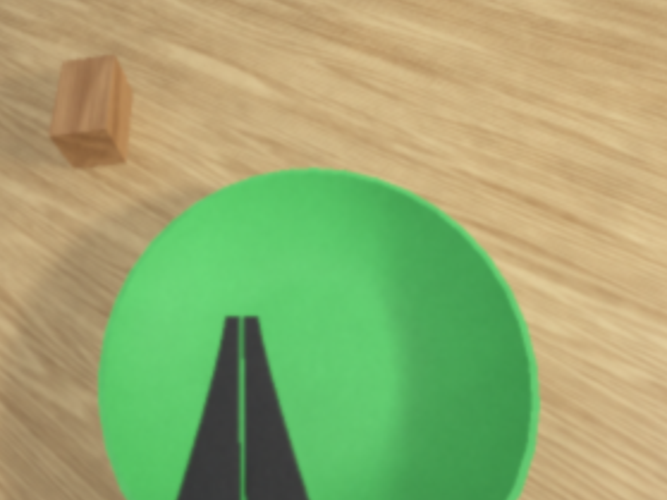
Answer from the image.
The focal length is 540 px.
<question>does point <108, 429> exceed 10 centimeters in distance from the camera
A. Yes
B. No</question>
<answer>A</answer>
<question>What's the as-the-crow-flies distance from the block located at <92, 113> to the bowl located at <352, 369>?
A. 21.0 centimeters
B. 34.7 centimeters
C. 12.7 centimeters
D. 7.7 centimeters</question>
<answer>A</answer>
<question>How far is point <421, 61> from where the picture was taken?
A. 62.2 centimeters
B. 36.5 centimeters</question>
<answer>B</answer>
